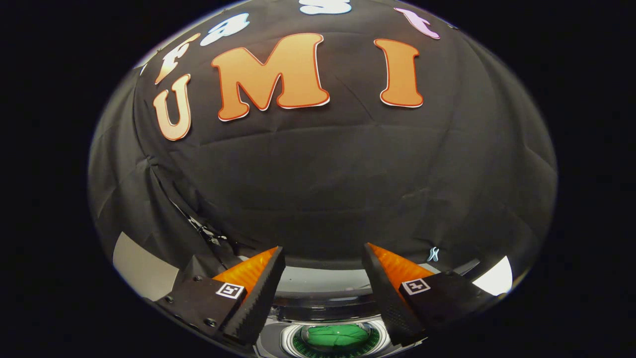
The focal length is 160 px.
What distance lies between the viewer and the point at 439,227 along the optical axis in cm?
76.8

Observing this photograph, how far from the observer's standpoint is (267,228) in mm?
816

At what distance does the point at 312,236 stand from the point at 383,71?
35.80 inches

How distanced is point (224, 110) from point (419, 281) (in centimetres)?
67.4

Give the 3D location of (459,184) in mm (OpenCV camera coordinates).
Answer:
(687, -6, 593)

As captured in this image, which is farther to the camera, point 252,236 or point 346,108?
point 252,236

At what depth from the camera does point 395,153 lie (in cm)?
55.4

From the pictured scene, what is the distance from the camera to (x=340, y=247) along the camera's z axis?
883 millimetres

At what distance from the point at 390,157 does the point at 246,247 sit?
125.2cm

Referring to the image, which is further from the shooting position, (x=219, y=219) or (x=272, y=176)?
(x=219, y=219)

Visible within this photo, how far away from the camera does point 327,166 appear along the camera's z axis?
588 mm

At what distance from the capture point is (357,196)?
0.662 metres

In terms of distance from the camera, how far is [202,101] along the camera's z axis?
0.411 meters

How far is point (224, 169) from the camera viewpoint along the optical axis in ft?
1.970

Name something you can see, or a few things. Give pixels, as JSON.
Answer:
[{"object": "round white-rimmed washing machine drum", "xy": [334, 339]}]

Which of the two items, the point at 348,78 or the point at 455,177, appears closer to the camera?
the point at 348,78

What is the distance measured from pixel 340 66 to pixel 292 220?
759 millimetres

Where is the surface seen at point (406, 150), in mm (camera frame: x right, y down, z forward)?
(322, -152, 545)
